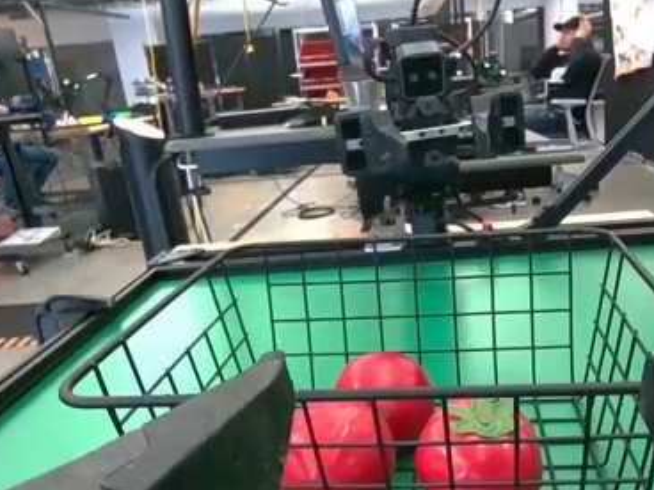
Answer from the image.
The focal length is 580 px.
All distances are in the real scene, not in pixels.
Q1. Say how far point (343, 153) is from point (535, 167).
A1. The estimated distance from point (535, 167) to point (343, 153) is 62.6 centimeters.

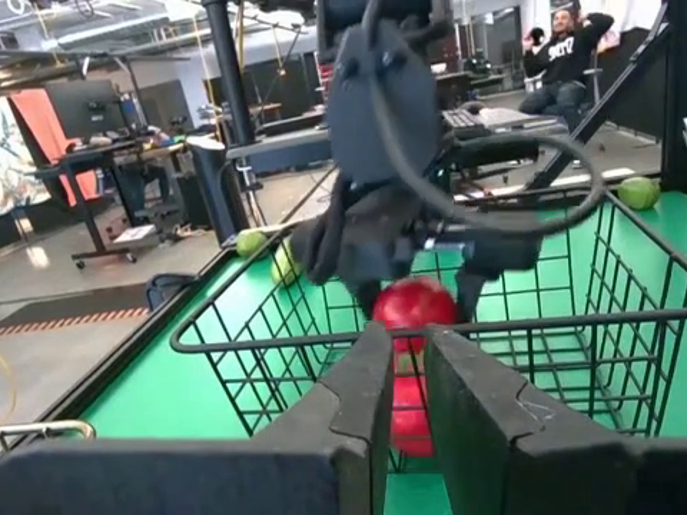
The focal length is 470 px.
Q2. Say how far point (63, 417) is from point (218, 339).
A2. The estimated distance from point (218, 339) to point (63, 417) is 16.1 centimeters.

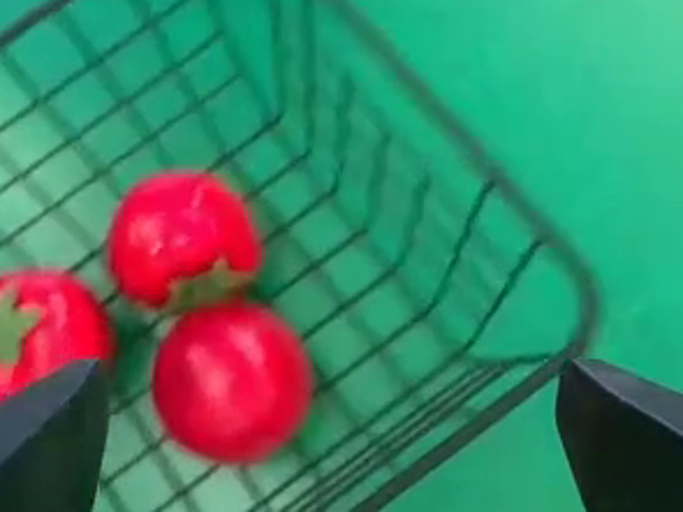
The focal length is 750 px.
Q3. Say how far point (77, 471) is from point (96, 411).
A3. The estimated distance from point (96, 411) to point (77, 471) is 0.9 centimeters.

